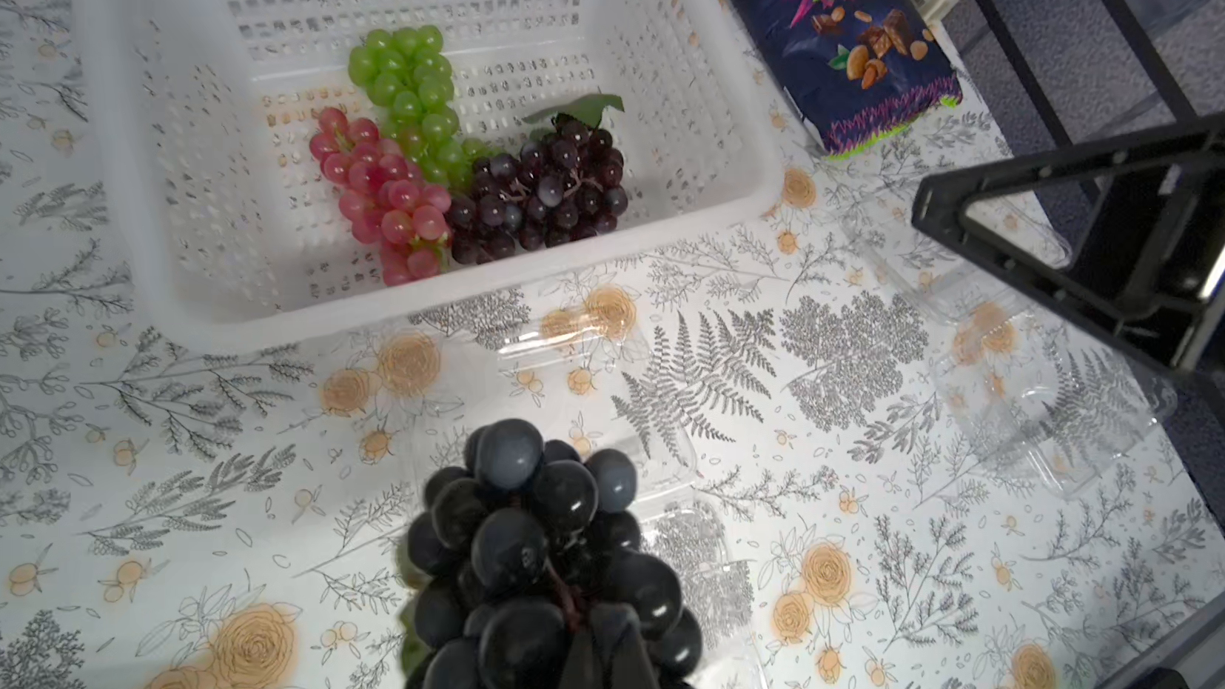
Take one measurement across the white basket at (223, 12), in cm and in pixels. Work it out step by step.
Actual size: about 35.0 cm
Edge pixels: (101, 147), (726, 27)
Size in pixels = sqrt((726 - 101)^2 + (147 - 27)^2) = 636 px
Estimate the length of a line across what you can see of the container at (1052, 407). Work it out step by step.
Actual size: about 19.1 cm
Edge pixels: (950, 350), (1126, 452)
Size in pixels = sqrt((1126 - 950)^2 + (452 - 350)^2) = 203 px
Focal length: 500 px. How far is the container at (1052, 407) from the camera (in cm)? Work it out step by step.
Depth = focal length * actual size / size in pixels = 500 * 19.1 / 203 = 47.0 cm
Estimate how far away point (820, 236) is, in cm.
44.2
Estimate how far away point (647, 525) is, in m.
0.342
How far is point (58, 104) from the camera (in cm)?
32.9
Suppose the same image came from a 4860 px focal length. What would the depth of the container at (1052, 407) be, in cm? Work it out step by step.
Depth = focal length * actual size / size in pixels = 4860 * 19.1 / 203 = 457.3 cm
